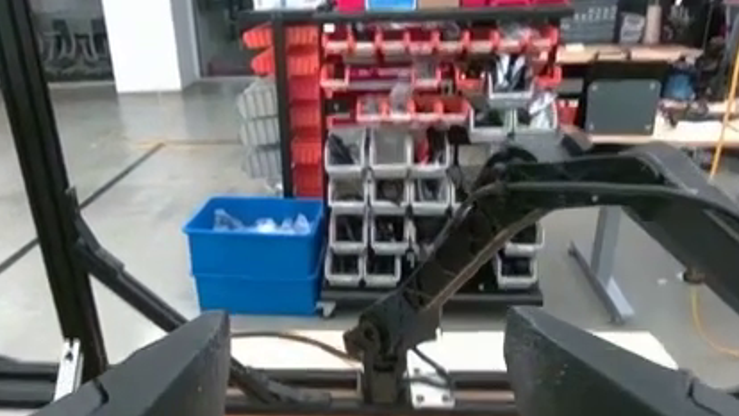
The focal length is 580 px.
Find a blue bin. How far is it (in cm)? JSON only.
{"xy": [245, 254], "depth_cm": 235.4}
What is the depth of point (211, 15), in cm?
563.2
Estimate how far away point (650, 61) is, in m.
1.99
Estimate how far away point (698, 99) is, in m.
2.41
